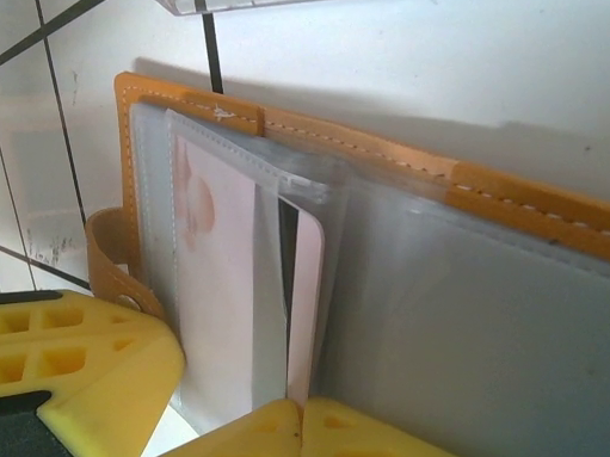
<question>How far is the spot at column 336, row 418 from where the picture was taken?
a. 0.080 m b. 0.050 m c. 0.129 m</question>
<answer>a.</answer>
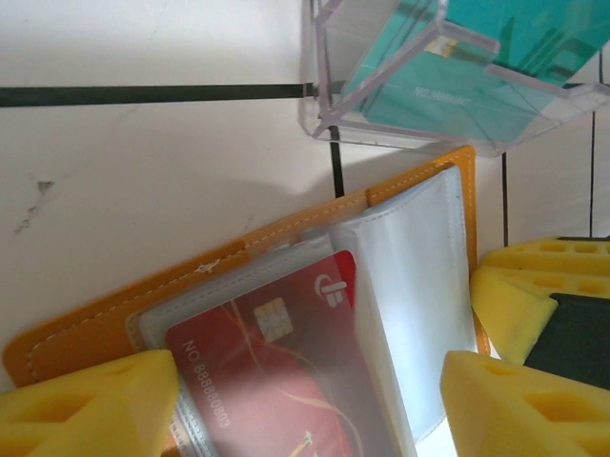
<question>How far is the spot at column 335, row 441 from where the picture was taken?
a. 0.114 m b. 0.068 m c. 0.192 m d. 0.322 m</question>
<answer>a.</answer>
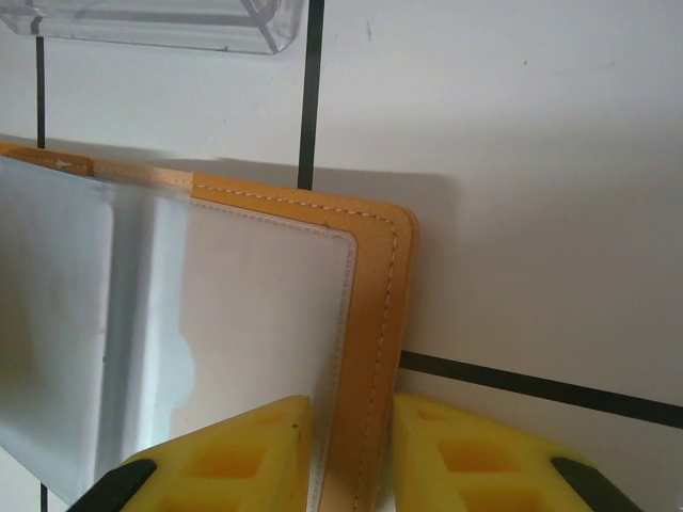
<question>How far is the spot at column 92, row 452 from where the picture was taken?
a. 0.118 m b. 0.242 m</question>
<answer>a.</answer>
